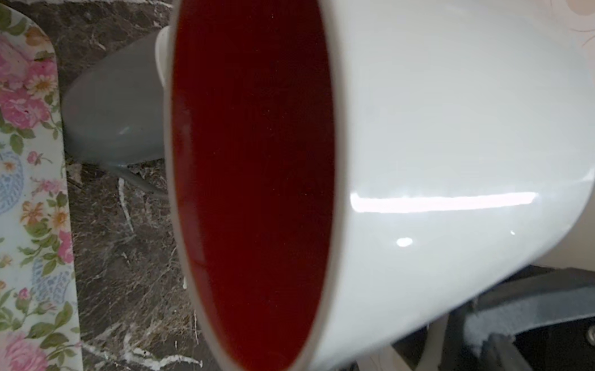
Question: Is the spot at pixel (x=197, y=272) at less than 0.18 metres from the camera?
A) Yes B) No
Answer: A) Yes

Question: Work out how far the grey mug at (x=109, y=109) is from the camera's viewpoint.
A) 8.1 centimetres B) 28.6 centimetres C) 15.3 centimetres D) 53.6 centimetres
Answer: B) 28.6 centimetres

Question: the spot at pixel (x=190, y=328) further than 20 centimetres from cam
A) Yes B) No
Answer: A) Yes

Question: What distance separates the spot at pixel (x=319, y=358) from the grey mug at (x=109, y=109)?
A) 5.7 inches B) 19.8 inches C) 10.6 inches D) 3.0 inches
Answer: C) 10.6 inches

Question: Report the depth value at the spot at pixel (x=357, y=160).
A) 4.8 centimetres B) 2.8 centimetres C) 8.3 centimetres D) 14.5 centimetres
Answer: A) 4.8 centimetres

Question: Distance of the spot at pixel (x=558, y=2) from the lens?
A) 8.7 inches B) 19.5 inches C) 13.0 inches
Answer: B) 19.5 inches

